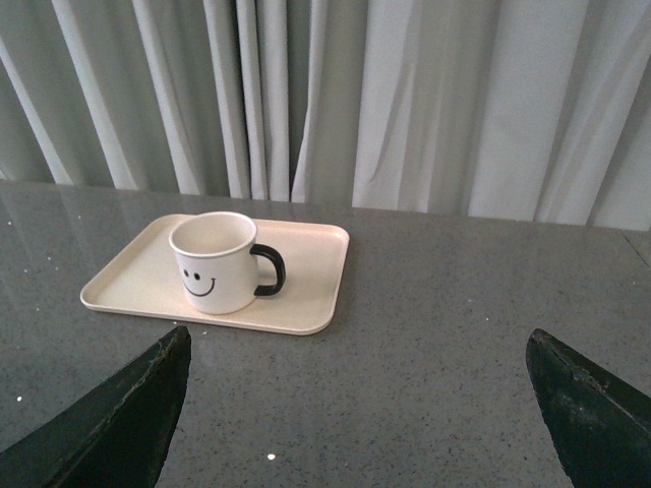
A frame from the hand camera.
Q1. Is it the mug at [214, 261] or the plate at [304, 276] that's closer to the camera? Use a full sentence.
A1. Between the plate at [304, 276] and the mug at [214, 261], the nearer to the camera turns out to be the mug.

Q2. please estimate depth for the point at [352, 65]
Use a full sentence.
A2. The point at [352, 65] has a depth from the camera of 0.578 meters.

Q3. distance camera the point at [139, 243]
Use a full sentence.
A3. Looking through the camera, the point at [139, 243] is about 0.586 meters away.

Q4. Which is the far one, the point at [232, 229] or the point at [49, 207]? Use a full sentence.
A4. As for the point at [232, 229] and the point at [49, 207], the farther away is the point at [49, 207].

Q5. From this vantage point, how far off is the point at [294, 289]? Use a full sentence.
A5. The point at [294, 289] sits 0.501 meters from the camera.

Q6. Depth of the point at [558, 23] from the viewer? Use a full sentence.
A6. From the viewpoint of this photo, the point at [558, 23] is 0.472 meters away.

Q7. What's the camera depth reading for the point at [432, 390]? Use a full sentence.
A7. The distance between the lens and the point at [432, 390] is 0.373 meters.

